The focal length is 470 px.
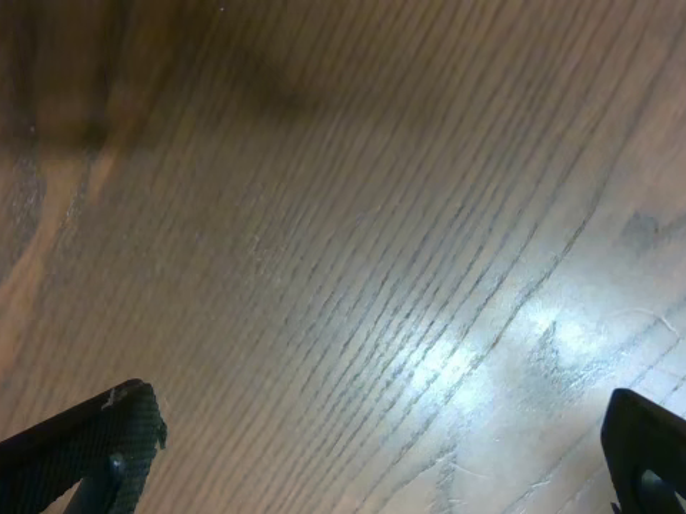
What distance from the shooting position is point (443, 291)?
0.188 metres

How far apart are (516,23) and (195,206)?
0.434 feet

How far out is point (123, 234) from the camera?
0.572 ft

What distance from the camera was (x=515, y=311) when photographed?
192 mm

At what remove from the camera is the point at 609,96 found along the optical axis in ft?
0.549

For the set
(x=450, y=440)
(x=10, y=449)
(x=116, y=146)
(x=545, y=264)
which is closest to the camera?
(x=10, y=449)

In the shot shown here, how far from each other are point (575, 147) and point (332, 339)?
0.122 m

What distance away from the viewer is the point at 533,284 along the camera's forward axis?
0.189 metres

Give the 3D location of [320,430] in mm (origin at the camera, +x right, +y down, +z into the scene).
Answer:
(-9, 76, 204)

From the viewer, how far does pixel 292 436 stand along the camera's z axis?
204 mm

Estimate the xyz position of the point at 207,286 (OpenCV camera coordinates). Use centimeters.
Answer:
(-5.1, 1.1, 18.2)

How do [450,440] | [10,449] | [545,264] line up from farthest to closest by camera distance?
1. [450,440]
2. [545,264]
3. [10,449]

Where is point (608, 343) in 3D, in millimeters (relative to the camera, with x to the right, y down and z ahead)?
(119, 39, 199)

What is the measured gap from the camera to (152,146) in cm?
16.6

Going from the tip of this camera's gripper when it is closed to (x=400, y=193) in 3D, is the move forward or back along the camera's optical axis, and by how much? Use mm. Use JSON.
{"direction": "forward", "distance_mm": 80}

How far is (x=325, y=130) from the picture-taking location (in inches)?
6.56

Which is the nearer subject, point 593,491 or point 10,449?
point 10,449

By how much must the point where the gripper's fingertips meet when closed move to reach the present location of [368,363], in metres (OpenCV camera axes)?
(0.004, 0.010, 0.101)

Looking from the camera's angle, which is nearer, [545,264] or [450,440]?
[545,264]

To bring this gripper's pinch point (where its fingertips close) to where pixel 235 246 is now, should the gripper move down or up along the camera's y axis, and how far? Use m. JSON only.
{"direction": "up", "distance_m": 0.038}

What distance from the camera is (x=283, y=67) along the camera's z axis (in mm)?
160

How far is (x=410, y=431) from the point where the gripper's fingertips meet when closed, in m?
0.123

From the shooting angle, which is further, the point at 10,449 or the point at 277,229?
the point at 277,229

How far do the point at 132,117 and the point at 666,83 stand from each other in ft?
0.643

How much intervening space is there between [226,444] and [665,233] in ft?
0.680

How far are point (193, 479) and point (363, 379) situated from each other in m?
0.088

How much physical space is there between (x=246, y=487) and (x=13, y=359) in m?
0.108
